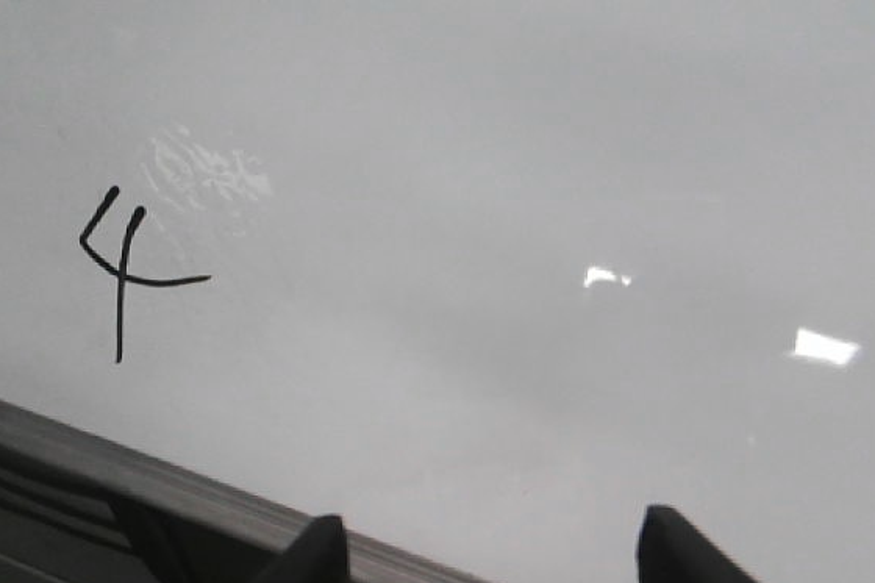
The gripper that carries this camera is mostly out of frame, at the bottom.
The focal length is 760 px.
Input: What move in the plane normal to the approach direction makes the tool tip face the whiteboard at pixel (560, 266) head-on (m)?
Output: Right by 0.023 m, then up by 0.006 m.
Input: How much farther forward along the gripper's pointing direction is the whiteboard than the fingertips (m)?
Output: 0.167 m.
